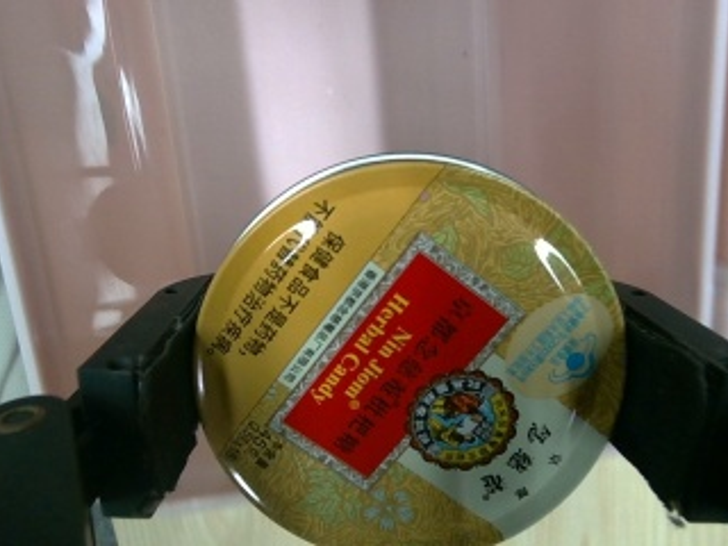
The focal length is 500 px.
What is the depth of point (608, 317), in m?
0.069
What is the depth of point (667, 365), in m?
0.067
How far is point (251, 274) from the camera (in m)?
0.068
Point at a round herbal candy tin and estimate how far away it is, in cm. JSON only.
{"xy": [410, 335], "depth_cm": 6.8}
